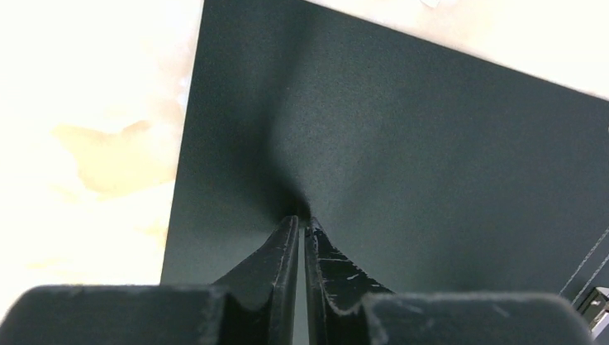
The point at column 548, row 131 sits 16 cm from the camera.
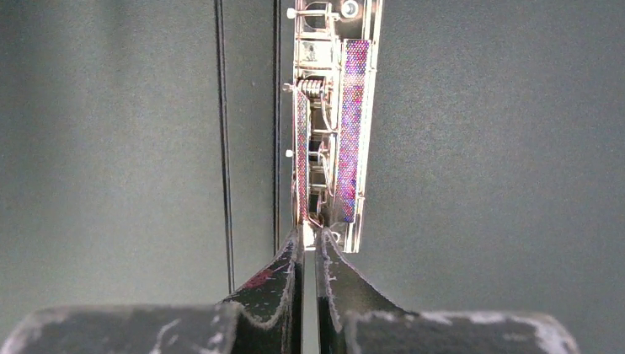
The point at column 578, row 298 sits 16 cm from the camera.
